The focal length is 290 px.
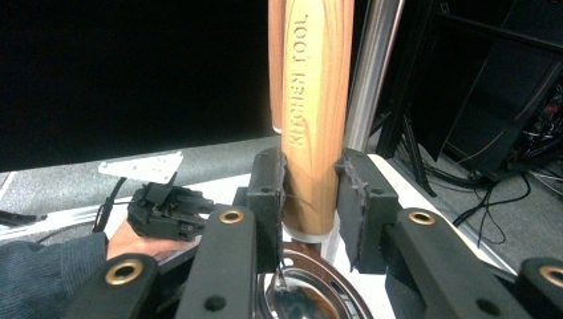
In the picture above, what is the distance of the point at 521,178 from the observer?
1618 mm

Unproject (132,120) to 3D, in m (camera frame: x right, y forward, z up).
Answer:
(-0.646, 1.247, 0.168)

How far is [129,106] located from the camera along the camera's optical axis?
1207mm

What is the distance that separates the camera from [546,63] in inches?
44.86

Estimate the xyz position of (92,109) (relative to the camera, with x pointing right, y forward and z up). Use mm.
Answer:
(-764, 1161, 200)

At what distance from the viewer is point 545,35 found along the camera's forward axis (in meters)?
1.148

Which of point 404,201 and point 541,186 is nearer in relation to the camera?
point 404,201

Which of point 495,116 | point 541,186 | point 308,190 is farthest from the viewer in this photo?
point 541,186

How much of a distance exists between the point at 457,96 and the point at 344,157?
4.716ft

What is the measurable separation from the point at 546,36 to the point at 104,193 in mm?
2024

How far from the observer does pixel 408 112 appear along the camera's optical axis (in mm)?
1486

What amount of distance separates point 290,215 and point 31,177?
1840 millimetres

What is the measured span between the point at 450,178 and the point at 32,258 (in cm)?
170.1

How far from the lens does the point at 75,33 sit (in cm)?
98.8

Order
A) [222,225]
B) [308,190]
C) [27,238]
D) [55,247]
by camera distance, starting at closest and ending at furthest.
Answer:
1. [222,225]
2. [308,190]
3. [55,247]
4. [27,238]

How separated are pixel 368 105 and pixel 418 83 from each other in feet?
4.587

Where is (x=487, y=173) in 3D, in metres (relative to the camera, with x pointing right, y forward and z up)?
(1.063, 1.472, -0.074)

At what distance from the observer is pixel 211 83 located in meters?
1.257

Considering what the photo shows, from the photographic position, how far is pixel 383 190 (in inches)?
2.99

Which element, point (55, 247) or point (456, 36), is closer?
point (55, 247)

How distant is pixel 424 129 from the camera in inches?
59.07

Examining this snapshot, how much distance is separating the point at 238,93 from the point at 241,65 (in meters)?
0.131

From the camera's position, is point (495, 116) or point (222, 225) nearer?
point (222, 225)
